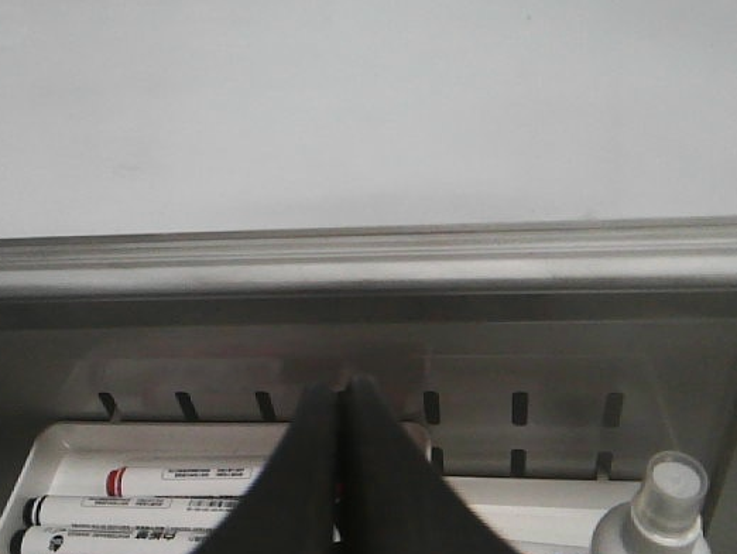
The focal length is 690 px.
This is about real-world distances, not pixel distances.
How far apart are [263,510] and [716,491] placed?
1.016 feet

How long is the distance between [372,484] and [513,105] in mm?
159

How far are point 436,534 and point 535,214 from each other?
0.506 feet

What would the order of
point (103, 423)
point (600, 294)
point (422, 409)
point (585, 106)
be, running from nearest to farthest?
point (585, 106)
point (600, 294)
point (422, 409)
point (103, 423)

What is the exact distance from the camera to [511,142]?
0.701 feet

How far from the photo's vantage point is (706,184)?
207mm

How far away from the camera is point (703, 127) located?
0.678ft

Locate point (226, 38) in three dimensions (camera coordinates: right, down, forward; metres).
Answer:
(-0.047, -0.079, 0.226)

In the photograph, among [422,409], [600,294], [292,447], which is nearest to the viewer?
[292,447]

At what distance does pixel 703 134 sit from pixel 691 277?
4.2 centimetres

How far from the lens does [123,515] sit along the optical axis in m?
0.325

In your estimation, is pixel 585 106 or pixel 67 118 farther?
pixel 67 118

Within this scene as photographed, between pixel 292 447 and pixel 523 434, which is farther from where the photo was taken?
pixel 523 434

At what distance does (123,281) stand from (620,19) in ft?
0.583

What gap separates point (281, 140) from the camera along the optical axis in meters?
0.223

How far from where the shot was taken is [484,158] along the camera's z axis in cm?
21.5

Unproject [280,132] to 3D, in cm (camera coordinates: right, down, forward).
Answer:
(-2.9, -4.7, 22.3)

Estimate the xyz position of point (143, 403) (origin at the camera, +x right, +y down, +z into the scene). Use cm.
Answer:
(-10.9, 6.1, 33.7)

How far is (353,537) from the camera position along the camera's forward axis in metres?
0.083

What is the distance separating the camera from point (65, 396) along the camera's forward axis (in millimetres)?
335

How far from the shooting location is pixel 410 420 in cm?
33.0

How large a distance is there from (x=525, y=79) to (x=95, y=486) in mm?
275

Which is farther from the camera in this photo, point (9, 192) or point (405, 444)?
point (9, 192)
